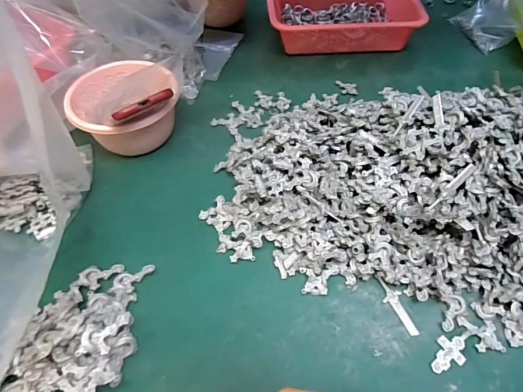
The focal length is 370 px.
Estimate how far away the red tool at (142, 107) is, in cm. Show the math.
Edges: (113, 119), (173, 91)
Real span parallel to the image plane ≈ 8.2 cm
Apparent span = sqrt((173 - 113)^2 + (119 - 91)^2) = 66 px
Distance from the camera = focal length * real span / apparent span = 370 * 8.2 / 66 = 46.0 cm
